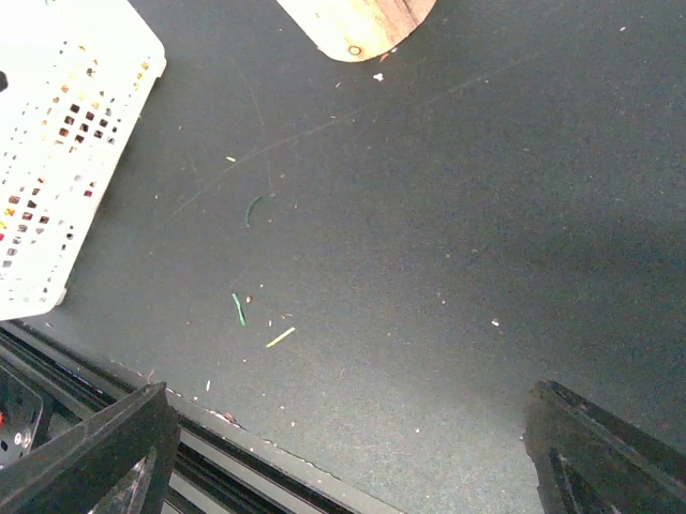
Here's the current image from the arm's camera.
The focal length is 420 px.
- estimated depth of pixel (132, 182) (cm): 37.8
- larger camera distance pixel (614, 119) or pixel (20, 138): pixel (20, 138)
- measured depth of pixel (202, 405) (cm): 27.1
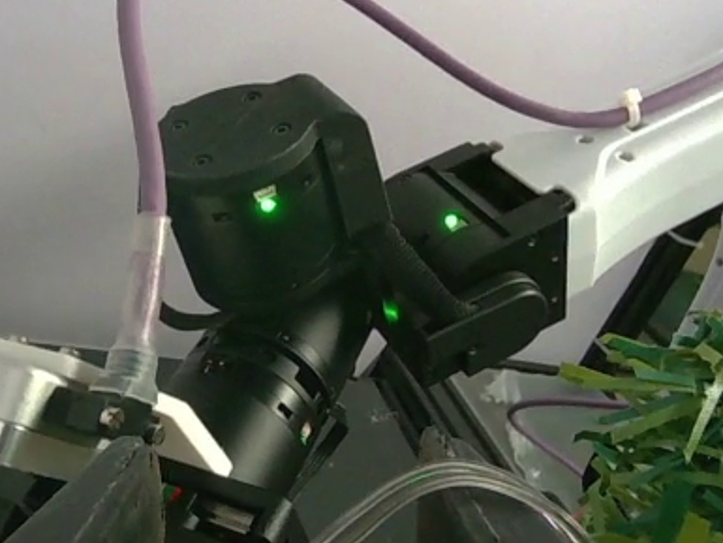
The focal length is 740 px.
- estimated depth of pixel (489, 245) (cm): 27.7
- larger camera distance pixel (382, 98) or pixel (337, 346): pixel (382, 98)
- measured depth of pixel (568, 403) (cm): 85.2
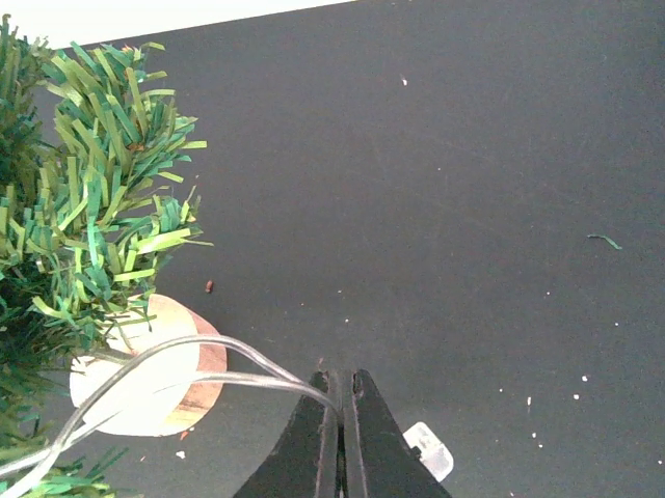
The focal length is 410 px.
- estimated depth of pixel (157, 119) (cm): 12.5
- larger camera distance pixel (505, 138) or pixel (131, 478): pixel (505, 138)
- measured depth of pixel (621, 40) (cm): 38.9
